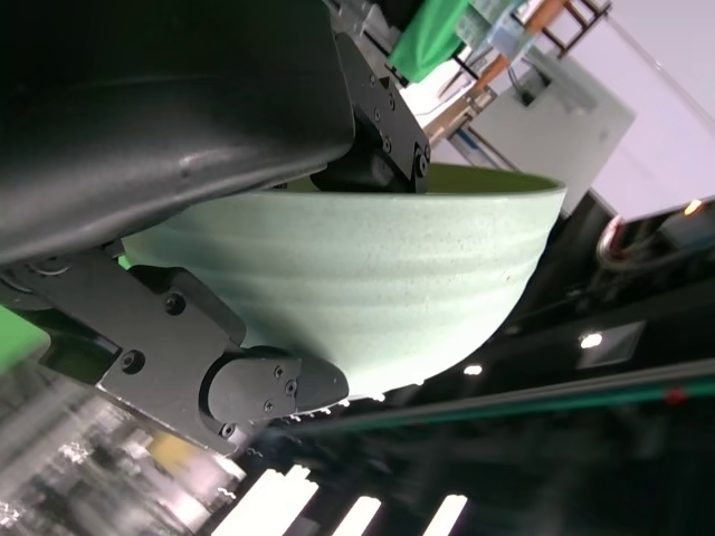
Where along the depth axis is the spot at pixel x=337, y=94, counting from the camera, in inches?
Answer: 3.7 in
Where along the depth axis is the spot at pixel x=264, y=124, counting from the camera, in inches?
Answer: 3.1 in
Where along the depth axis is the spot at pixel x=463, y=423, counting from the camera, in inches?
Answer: 148.2 in
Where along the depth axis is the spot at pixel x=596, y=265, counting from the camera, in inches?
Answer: 153.9 in
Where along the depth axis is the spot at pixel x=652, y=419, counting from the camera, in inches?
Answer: 97.0 in
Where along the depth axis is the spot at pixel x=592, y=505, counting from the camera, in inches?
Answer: 94.1 in
